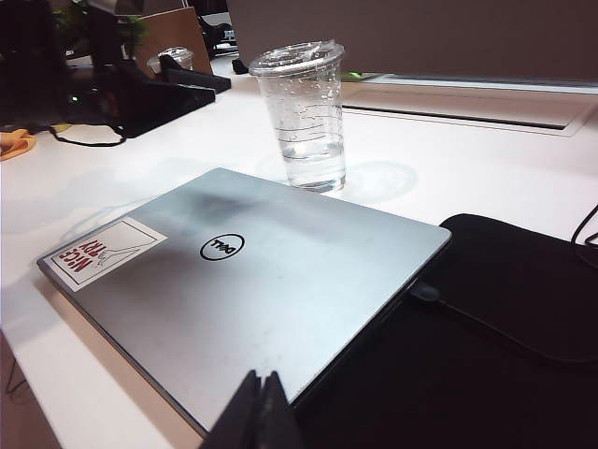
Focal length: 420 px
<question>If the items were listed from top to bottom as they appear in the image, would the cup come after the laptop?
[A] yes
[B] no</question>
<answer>B</answer>
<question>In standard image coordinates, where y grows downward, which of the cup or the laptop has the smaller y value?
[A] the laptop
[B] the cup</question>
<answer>B</answer>
